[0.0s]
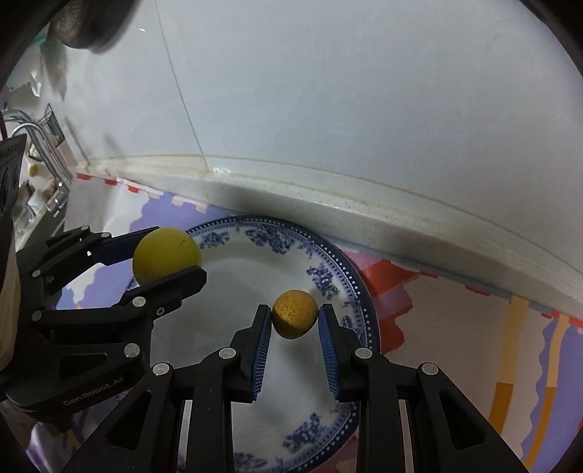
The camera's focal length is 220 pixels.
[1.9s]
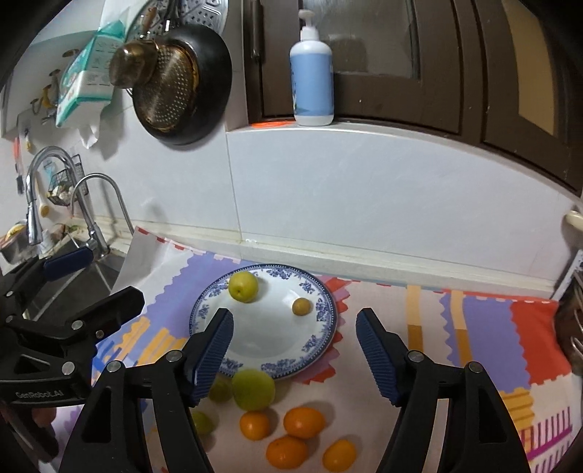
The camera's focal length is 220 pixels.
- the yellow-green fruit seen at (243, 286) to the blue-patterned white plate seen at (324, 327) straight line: 13.3 centimetres
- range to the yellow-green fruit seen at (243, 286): 32.8 centimetres
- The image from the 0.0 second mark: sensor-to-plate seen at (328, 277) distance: 16.1 centimetres
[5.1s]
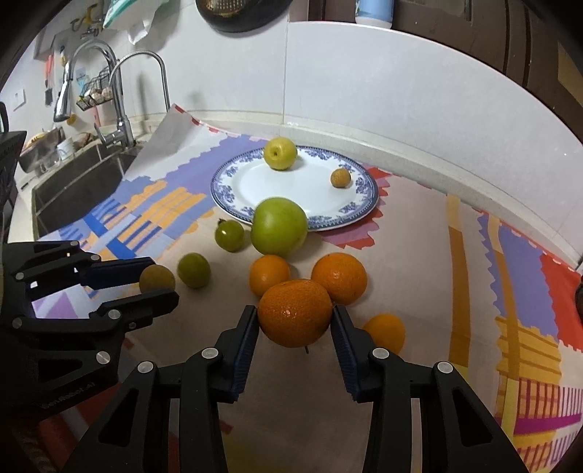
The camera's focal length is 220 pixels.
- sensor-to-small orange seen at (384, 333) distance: 13.0 centimetres
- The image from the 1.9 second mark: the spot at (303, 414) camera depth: 17.7 centimetres
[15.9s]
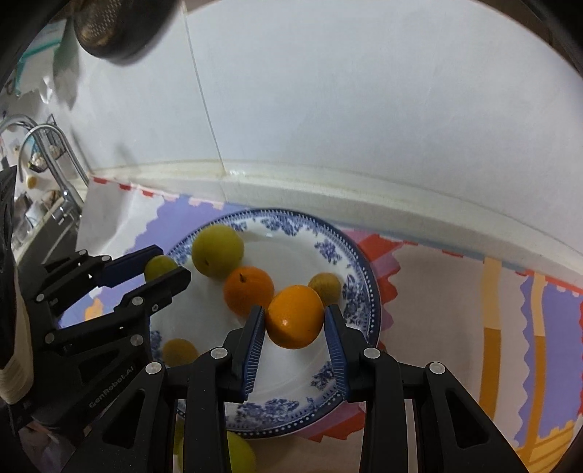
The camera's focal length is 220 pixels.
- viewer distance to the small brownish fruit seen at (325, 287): 16.8 centimetres
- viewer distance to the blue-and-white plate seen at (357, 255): 19.4 centimetres
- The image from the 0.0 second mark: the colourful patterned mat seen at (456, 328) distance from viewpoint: 12.9 centimetres
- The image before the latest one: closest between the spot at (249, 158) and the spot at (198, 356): The spot at (198, 356)
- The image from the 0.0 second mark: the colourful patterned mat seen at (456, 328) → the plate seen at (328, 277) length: 10.9 centimetres
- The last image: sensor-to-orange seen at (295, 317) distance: 10.5 centimetres
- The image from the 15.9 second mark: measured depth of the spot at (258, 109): 17.6 centimetres
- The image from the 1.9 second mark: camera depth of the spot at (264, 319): 32.2 centimetres
